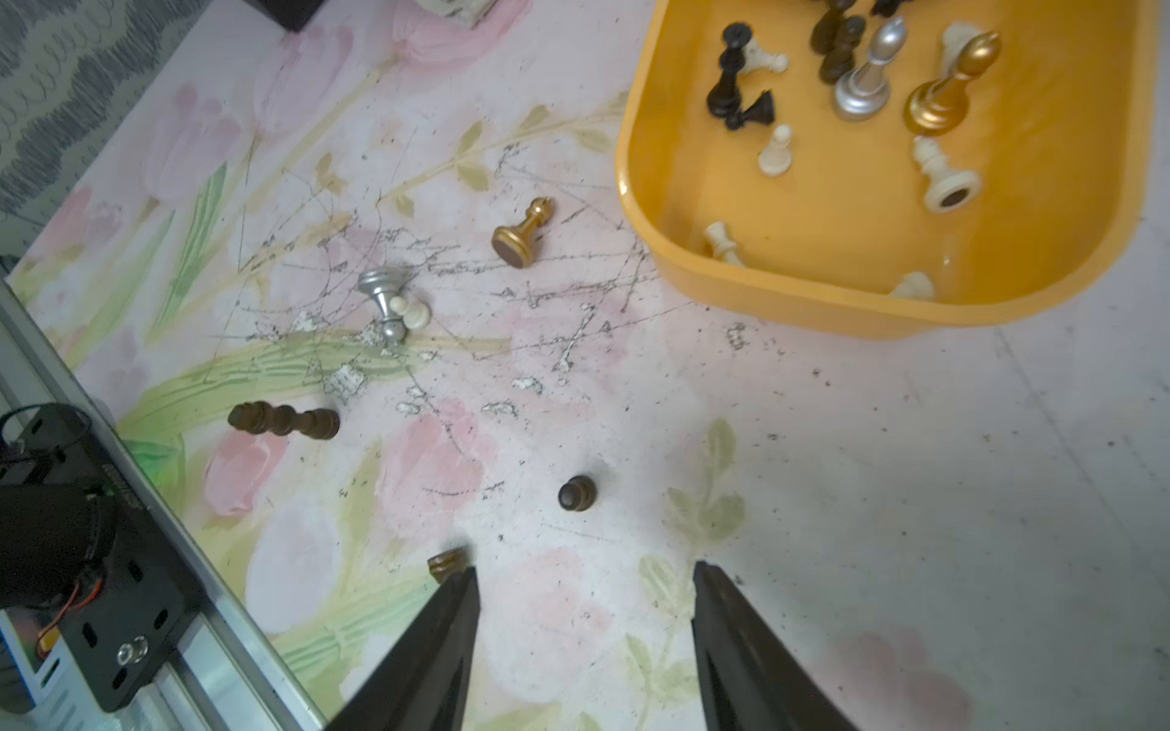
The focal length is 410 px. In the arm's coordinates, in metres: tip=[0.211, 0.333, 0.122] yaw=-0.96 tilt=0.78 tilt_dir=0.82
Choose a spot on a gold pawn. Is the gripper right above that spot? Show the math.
Gold pawn: at (523, 233)
Where the gripper would land: (626, 540)
Error right in the image ≈ -0.050 m
Error up in the image ≈ 0.148 m
Image right, in the arm's axes = (cos(yaw), sin(yaw)) = (cos(-0.96), sin(-0.96)) = (0.574, -0.819)
Image up, in the arm's axes = (-sin(yaw), cos(yaw)) = (0.819, 0.574)
Move = error right · image right + error up · image up = -0.050 · (0.574, -0.819) + 0.148 · (0.819, 0.574) = (0.093, 0.126) m
Target = tip + move = (0.211, 0.333) + (0.093, 0.126) = (0.304, 0.459) m
Distance to move = √(0.093² + 0.126²) = 0.157 m
Lined up (within 0.02 m)? 0.157 ≥ 0.02, so no
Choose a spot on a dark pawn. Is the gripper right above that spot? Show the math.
Dark pawn: at (576, 494)
Where the gripper would land: (626, 540)
Error right in the image ≈ -0.018 m
Error up in the image ≈ 0.020 m
Image right, in the arm's axes = (cos(yaw), sin(yaw)) = (cos(-0.96), sin(-0.96)) = (0.574, -0.819)
Image up, in the arm's axes = (-sin(yaw), cos(yaw)) = (0.819, 0.574)
Move = error right · image right + error up · image up = -0.018 · (0.574, -0.819) + 0.020 · (0.819, 0.574) = (0.006, 0.026) m
Target = tip + move = (0.211, 0.333) + (0.006, 0.026) = (0.217, 0.359) m
Distance to move = √(0.006² + 0.026²) = 0.027 m
Lined up (within 0.02 m)? 0.027 ≥ 0.02, so no
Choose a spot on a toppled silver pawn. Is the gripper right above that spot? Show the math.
Toppled silver pawn: at (378, 297)
Where the gripper would land: (626, 540)
Error right in the image ≈ -0.138 m
Error up in the image ≈ 0.121 m
Image right, in the arm's axes = (cos(yaw), sin(yaw)) = (cos(-0.96), sin(-0.96)) = (0.574, -0.819)
Image up, in the arm's axes = (-sin(yaw), cos(yaw)) = (0.819, 0.574)
Move = error right · image right + error up · image up = -0.138 · (0.574, -0.819) + 0.121 · (0.819, 0.574) = (0.020, 0.182) m
Target = tip + move = (0.211, 0.333) + (0.020, 0.182) = (0.231, 0.515) m
Distance to move = √(0.020² + 0.182²) = 0.183 m
Lined up (within 0.02 m)? 0.183 ≥ 0.02, so no
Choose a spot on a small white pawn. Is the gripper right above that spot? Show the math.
Small white pawn: at (411, 311)
Where the gripper would land: (626, 540)
Error right in the image ≈ -0.121 m
Error up in the image ≈ 0.114 m
Image right, in the arm's axes = (cos(yaw), sin(yaw)) = (cos(-0.96), sin(-0.96)) = (0.574, -0.819)
Image up, in the arm's axes = (-sin(yaw), cos(yaw)) = (0.819, 0.574)
Move = error right · image right + error up · image up = -0.121 · (0.574, -0.819) + 0.114 · (0.819, 0.574) = (0.024, 0.165) m
Target = tip + move = (0.211, 0.333) + (0.024, 0.165) = (0.235, 0.498) m
Distance to move = √(0.024² + 0.165²) = 0.167 m
Lined up (within 0.02 m)? 0.167 ≥ 0.02, so no
